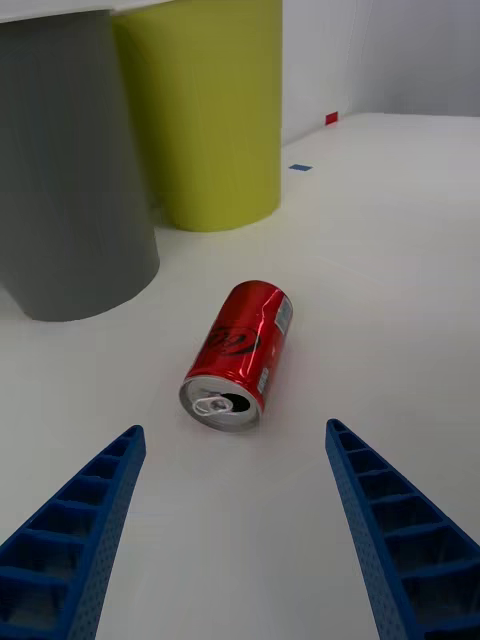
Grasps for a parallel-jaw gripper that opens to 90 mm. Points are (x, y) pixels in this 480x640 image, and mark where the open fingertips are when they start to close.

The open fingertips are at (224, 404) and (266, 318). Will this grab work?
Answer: No

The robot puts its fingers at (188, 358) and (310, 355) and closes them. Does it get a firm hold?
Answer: Yes

